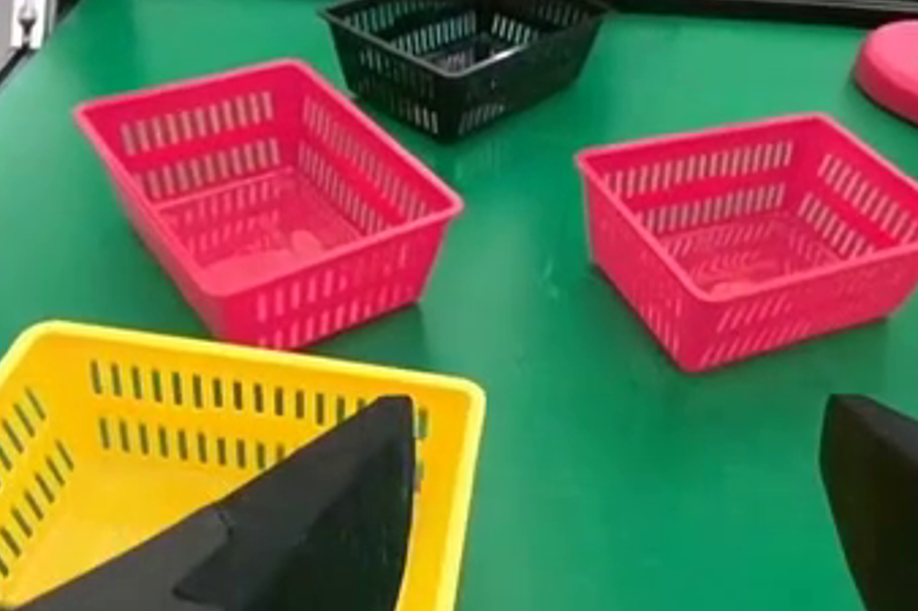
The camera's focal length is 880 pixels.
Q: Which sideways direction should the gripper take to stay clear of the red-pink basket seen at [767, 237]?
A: left
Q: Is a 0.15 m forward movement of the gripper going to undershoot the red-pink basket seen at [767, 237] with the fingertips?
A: yes
